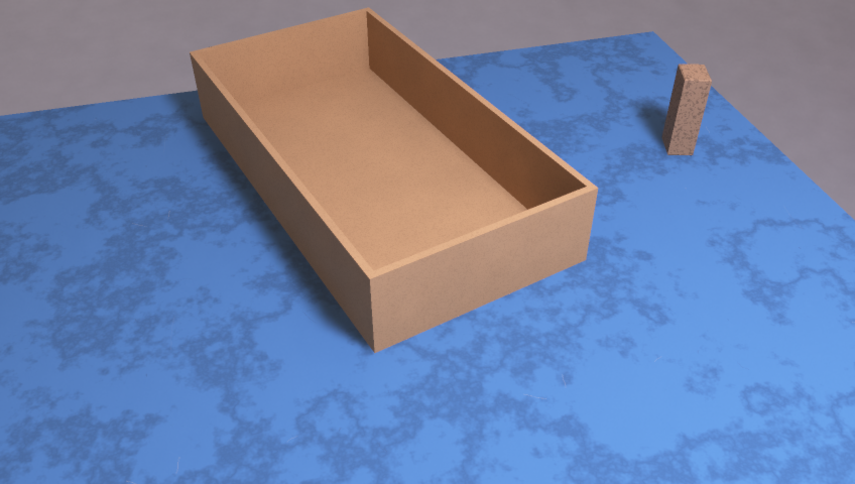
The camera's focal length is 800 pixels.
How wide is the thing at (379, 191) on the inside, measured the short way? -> 144 mm
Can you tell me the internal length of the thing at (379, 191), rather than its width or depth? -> 284 mm
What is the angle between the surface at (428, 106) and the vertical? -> 0°
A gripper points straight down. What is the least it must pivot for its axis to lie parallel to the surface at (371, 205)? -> 90°
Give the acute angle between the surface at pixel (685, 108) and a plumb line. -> 0°
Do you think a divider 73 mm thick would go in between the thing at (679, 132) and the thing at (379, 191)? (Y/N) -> Y
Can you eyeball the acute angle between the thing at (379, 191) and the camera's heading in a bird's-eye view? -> 31°
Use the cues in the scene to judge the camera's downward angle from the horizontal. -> 41°
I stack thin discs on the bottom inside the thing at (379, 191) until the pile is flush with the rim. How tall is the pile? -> 53 mm
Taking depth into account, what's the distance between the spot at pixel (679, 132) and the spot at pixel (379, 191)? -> 225 mm
